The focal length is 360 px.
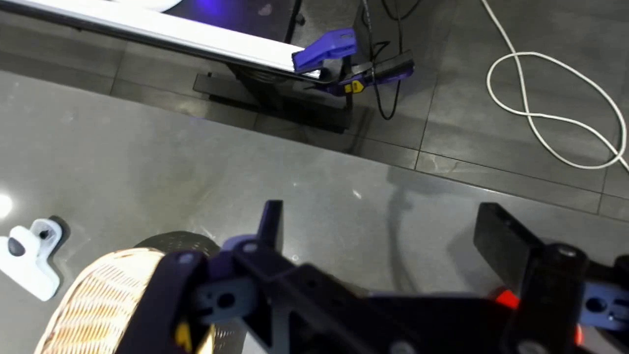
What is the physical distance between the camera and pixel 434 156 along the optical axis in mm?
1252

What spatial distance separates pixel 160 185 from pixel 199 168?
0.156 feet

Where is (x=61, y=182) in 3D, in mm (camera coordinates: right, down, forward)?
(-287, 5, 407)

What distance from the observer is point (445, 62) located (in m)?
1.27

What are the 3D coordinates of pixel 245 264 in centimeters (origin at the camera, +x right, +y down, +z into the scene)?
(-2.1, 2.6, 10.7)

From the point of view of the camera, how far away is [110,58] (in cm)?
141.5

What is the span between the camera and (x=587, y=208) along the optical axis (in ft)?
3.85

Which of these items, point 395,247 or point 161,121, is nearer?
point 395,247

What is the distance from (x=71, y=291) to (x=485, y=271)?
39.2cm

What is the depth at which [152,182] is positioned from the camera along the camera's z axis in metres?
0.40

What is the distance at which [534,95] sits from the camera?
4.009 feet

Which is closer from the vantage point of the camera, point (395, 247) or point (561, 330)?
point (561, 330)

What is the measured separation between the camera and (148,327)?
0.08 meters

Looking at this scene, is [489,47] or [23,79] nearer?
[23,79]

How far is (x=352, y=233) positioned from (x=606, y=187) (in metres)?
1.21

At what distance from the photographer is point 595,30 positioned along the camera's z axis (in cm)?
121.8

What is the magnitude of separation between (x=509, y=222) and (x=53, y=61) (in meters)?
1.79

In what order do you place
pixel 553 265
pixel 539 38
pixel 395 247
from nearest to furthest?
pixel 553 265 < pixel 395 247 < pixel 539 38

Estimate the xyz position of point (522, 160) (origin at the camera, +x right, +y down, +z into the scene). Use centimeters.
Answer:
(69.7, -6.0, 121.4)

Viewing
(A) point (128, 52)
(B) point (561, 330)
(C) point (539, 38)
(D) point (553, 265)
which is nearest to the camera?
(B) point (561, 330)

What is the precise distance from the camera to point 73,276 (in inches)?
15.54

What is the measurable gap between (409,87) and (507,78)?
1.081 ft

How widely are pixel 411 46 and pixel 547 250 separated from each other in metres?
1.30
